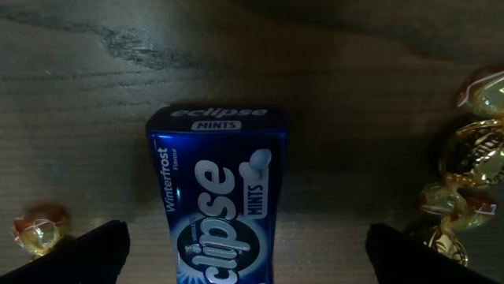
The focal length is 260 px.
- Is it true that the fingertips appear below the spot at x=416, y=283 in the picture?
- no
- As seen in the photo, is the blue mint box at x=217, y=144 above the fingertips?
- yes
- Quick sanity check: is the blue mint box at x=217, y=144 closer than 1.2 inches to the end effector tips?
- no
